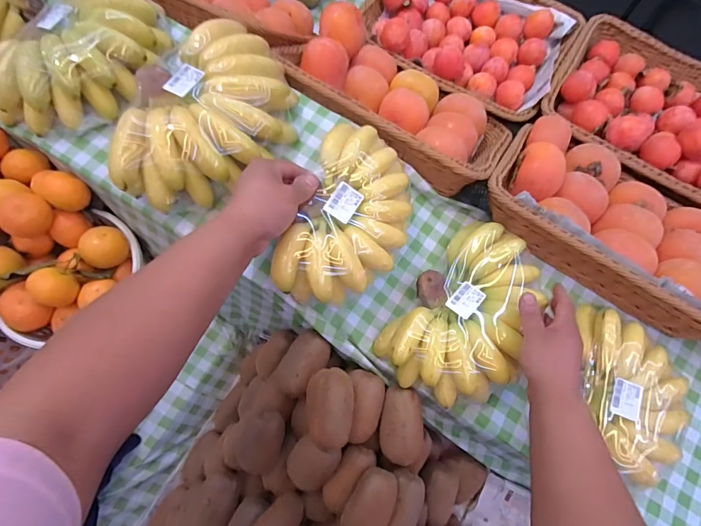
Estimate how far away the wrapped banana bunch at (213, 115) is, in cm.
44.4
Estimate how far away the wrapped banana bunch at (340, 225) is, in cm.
44.9
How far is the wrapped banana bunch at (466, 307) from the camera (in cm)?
46.6
